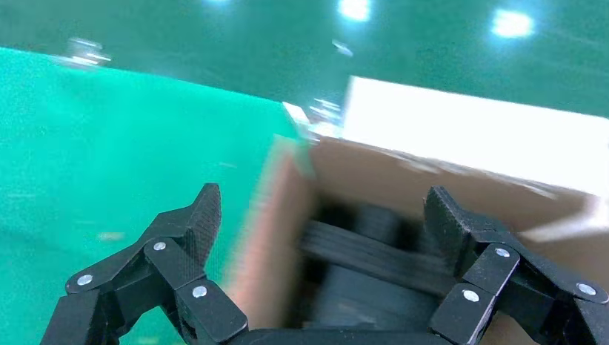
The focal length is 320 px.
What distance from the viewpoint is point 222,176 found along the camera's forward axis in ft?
1.69

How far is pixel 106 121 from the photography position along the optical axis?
0.59m

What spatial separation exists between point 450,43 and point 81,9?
774mm

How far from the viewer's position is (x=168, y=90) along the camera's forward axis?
1.906ft

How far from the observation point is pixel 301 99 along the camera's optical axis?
56.3cm

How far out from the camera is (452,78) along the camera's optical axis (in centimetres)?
52.7

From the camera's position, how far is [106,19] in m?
0.69

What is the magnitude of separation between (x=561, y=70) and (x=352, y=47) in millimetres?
329

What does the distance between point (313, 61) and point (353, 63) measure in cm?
7.2

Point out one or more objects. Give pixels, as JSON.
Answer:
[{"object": "carton wall", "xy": [269, 240]}]

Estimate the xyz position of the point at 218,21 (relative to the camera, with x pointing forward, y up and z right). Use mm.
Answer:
(636, 296, -168)

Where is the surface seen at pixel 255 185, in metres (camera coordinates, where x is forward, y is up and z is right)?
(0.500, -0.020, -0.076)

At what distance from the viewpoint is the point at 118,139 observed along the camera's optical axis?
1.890 ft

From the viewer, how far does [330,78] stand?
1.852 feet

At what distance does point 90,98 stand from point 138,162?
0.601ft
